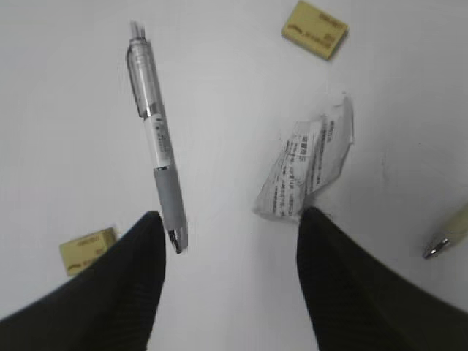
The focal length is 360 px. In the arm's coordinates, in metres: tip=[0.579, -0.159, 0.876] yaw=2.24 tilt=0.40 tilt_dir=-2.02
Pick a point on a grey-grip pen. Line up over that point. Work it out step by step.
Grey-grip pen: pixel (154, 147)
Spot straight below the gripper: (256, 195)
Gap right in the image ≈ -0.064 m
Gap up in the image ≈ 0.028 m
Image right, in the arm's axes = (cos(yaw), sin(yaw)) = (cos(2.24), sin(2.24)) = (-0.620, 0.784)
Image up, in the arm's axes = (-sin(yaw), cos(yaw)) = (-0.784, -0.620)
Move = gap right · image right + gap up · image up = -0.064 · (-0.620, 0.784) + 0.028 · (-0.784, -0.620) = (0.018, -0.068) m
Goal = tip + move = (0.579, -0.159) + (0.018, -0.068) = (0.597, -0.227) m
Distance to move = √(0.018² + (-0.068)²) = 0.070 m
Already lined up (within 0.02 m)? 0.070 ≥ 0.02, so no
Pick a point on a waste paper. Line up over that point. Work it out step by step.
Waste paper: pixel (307, 167)
Spot straight below the gripper: (256, 195)
Gap right in the image ≈ 0.028 m
Gap up in the image ≈ 0.019 m
Image right, in the arm's axes = (cos(yaw), sin(yaw)) = (cos(2.24), sin(2.24)) = (-0.620, 0.784)
Image up, in the arm's axes = (-sin(yaw), cos(yaw)) = (-0.784, -0.620)
Move = gap right · image right + gap up · image up = 0.028 · (-0.620, 0.784) + 0.019 · (-0.784, -0.620) = (-0.032, 0.010) m
Goal = tip + move = (0.579, -0.159) + (-0.032, 0.010) = (0.547, -0.149) m
Distance to move = √((-0.032)² + 0.010²) = 0.034 m
Already lined up (within 0.02 m)? 0.034 ≥ 0.02, so no
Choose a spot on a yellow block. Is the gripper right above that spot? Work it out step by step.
Yellow block: pixel (314, 28)
Spot straight below the gripper: (256, 195)
Gap right in the image ≈ 0.031 m
Gap up in the image ≈ 0.096 m
Image right, in the arm's axes = (cos(yaw), sin(yaw)) = (cos(2.24), sin(2.24)) = (-0.620, 0.784)
Image up, in the arm's axes = (-sin(yaw), cos(yaw)) = (-0.784, -0.620)
Move = gap right · image right + gap up · image up = 0.031 · (-0.620, 0.784) + 0.096 · (-0.784, -0.620) = (-0.094, -0.035) m
Goal = tip + move = (0.579, -0.159) + (-0.094, -0.035) = (0.485, -0.194) m
Distance to move = √((-0.094)² + (-0.035)²) = 0.100 m
Lined up (within 0.02 m)? 0.100 ≥ 0.02, so no
